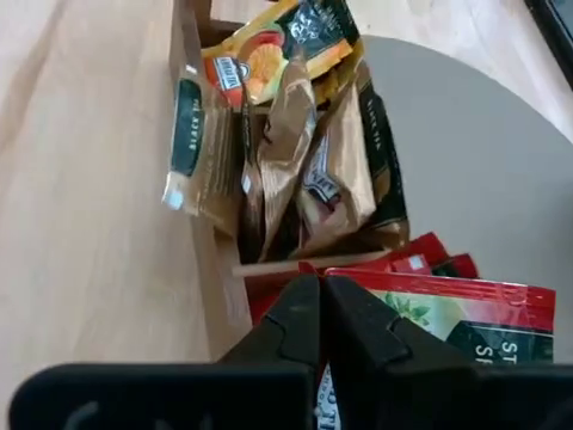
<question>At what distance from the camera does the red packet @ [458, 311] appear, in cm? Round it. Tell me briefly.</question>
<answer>12 cm or so.</answer>
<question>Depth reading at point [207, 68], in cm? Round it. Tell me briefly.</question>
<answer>Estimated at 20 cm.</answer>
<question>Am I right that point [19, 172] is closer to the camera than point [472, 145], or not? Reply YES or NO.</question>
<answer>YES.</answer>
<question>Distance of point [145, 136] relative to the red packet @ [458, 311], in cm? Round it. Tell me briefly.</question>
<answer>roughly 17 cm</answer>
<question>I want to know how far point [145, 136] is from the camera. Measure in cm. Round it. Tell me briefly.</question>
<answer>Looks like 21 cm.</answer>
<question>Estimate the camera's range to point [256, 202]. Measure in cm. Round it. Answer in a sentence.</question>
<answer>The camera is 14 cm from point [256, 202].</answer>
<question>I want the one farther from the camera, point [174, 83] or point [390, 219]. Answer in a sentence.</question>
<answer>Point [174, 83] is further away.</answer>
